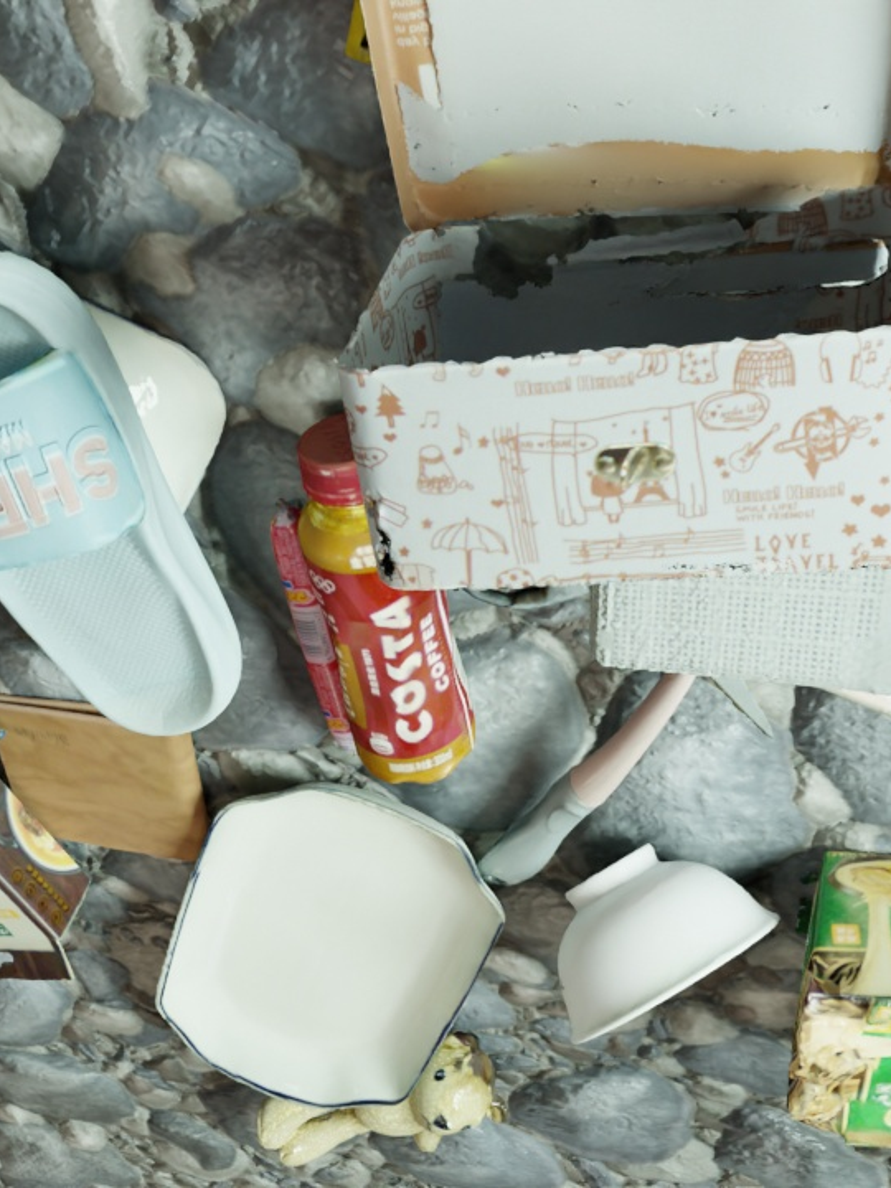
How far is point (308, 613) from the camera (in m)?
0.689
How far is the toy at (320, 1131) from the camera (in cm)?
92.1
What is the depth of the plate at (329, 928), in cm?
83.4
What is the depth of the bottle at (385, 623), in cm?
65.2
